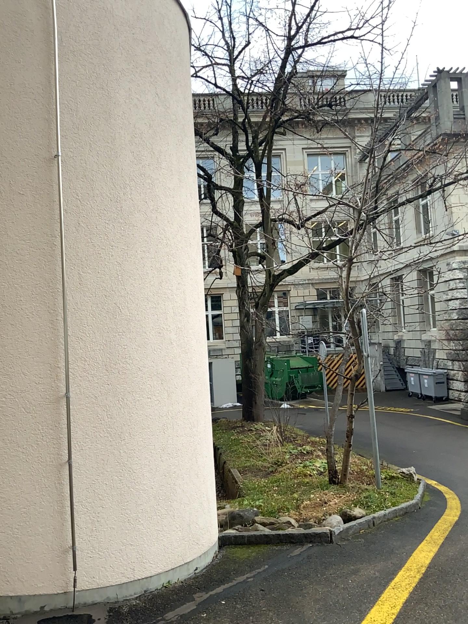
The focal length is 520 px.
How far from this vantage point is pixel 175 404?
378 centimetres

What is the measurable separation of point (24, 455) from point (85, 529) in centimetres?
60

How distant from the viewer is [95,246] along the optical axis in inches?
134

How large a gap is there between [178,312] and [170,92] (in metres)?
1.73

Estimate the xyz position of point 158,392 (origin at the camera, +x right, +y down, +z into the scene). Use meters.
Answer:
(-0.52, 0.61, 3.62)

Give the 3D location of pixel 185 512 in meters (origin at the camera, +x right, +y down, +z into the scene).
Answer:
(-0.35, 1.50, 3.78)

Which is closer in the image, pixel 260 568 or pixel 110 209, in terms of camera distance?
pixel 110 209

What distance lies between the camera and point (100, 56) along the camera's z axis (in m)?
3.53

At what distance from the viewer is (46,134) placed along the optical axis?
10.8 feet

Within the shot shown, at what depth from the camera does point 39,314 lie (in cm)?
320

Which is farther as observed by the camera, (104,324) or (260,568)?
(260,568)

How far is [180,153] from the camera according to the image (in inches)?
160

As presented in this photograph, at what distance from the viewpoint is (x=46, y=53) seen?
3338 mm

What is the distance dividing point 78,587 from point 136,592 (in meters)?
0.40

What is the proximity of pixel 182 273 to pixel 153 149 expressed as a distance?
940 millimetres

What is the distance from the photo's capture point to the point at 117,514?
3.33 metres

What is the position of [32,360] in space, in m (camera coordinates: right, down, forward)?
(-1.23, 0.34, 3.17)

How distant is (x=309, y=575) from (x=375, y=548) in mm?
771

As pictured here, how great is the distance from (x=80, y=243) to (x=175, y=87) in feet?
5.28

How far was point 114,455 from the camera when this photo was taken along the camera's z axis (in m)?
3.36
